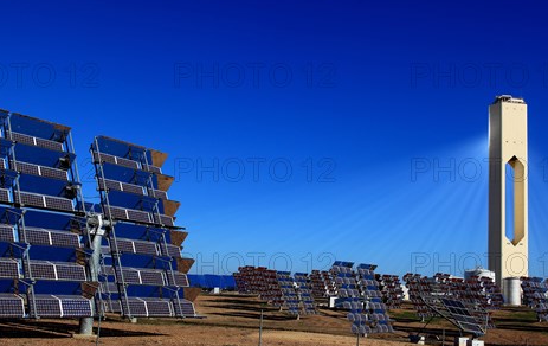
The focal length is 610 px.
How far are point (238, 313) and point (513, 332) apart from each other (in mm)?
24076

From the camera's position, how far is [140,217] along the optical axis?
28815 millimetres

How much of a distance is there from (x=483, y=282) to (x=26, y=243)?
6494 cm

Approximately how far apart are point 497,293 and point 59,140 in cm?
6575

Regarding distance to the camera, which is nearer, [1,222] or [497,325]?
[1,222]

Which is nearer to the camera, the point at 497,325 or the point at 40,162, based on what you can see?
the point at 40,162

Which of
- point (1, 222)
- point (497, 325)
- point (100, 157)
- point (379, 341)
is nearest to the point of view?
point (1, 222)

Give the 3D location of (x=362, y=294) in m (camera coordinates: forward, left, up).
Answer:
(46.04, -6.73, -9.20)

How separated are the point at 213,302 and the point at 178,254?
44.6 metres

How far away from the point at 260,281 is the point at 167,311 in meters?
48.4

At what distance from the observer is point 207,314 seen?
169ft

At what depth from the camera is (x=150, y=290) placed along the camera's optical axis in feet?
92.0

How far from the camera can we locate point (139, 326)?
1310 inches

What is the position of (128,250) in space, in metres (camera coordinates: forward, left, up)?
(27.94, 6.61, -3.53)

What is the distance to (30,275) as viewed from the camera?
916 inches

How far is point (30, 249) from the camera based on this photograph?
2381cm

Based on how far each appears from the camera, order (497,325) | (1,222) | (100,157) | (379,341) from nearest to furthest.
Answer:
1. (1,222)
2. (100,157)
3. (379,341)
4. (497,325)

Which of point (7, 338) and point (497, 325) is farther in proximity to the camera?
point (497, 325)

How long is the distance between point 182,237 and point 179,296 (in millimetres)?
3139

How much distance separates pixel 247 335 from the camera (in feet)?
109

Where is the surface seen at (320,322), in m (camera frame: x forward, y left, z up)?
(51.74, -3.93, -12.75)

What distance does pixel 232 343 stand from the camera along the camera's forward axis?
28.6 m

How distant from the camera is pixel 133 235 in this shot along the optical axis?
28503mm
